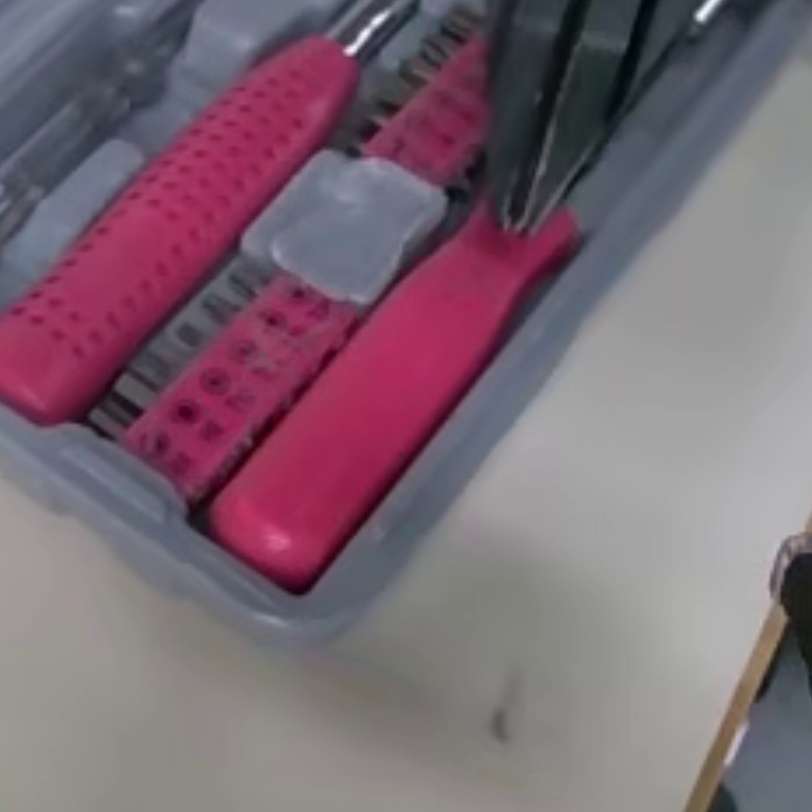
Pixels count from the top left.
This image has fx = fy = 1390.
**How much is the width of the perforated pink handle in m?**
0.023 m

